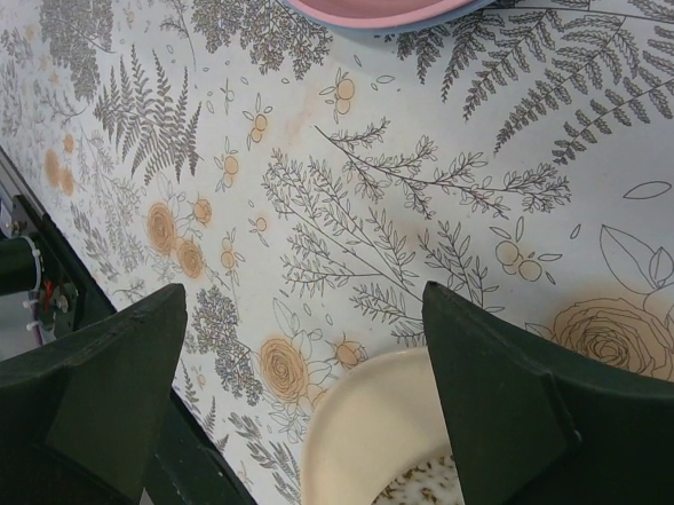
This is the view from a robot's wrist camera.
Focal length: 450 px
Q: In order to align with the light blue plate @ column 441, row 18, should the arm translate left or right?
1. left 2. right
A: 2.
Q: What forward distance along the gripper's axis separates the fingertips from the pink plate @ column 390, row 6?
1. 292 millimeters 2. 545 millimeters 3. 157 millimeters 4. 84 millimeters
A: 4.
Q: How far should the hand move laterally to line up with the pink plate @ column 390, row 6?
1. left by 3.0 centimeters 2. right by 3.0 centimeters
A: 2.
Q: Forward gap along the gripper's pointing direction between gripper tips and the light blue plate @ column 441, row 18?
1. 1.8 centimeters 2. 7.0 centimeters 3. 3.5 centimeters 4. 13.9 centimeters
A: 2.
